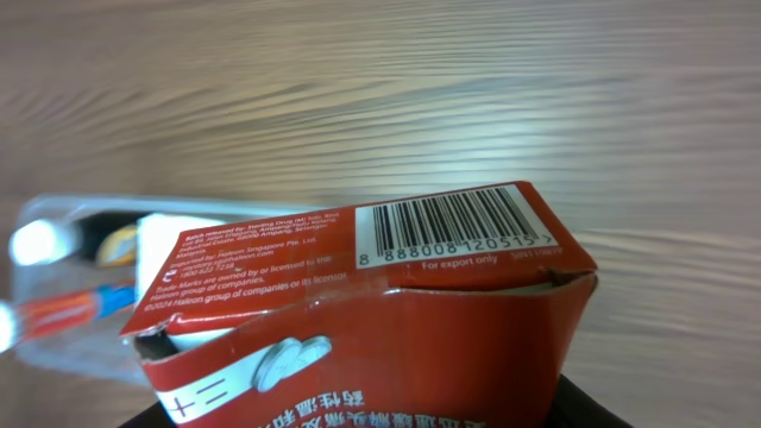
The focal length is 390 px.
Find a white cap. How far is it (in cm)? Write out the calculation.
Pixel: (45, 239)
Edges: (42, 219), (46, 263)
Apparent size = sqrt((46 - 42)^2 + (263 - 219)^2) = 44 px
True size ≈ 3.3 cm
Distance from the camera = focal length * true size / apparent size = 390 * 3.3 / 44 = 29.2 cm
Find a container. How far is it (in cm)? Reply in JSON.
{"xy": [86, 351], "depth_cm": 41.7}
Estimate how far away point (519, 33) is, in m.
0.310
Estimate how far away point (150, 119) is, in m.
0.397
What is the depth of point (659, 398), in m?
0.286
